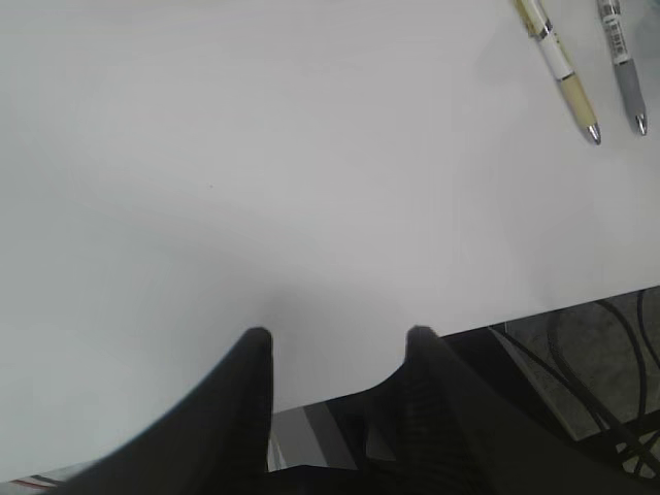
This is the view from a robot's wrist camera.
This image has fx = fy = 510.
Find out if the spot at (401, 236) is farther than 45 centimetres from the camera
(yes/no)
No.
